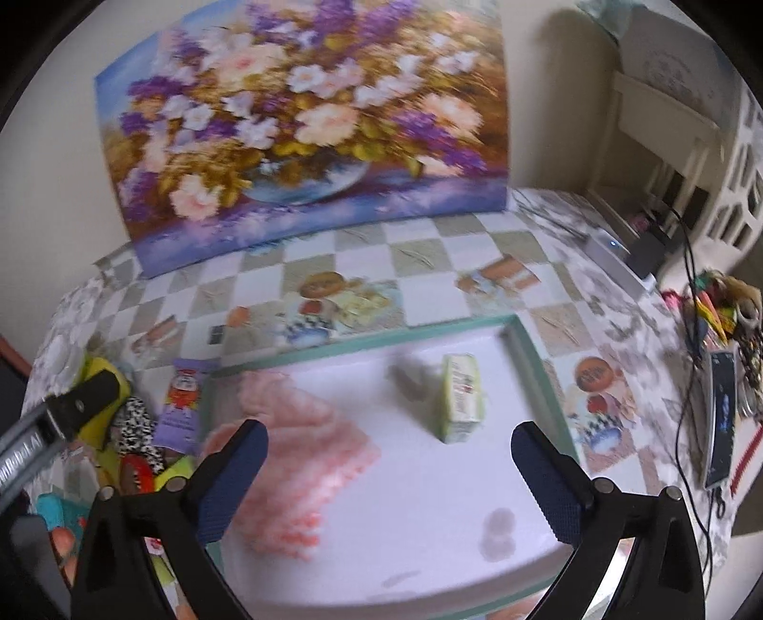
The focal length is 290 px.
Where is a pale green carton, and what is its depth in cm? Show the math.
Pixel: (460, 398)
Edges: (443, 398), (484, 398)
Apparent size = 484 - 443 = 41 px
Physical size ≈ 2.6 cm
Depth = focal length * physical size / apparent size = 290 * 2.6 / 41 = 18.4 cm
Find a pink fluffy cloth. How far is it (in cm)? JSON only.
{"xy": [296, 458], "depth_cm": 19.0}
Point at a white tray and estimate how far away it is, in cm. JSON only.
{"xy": [519, 344], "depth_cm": 25.3}
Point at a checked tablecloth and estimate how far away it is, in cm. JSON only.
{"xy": [429, 252], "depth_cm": 34.0}
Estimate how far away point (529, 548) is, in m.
0.17
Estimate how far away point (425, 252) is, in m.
0.34
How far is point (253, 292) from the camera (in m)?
0.33
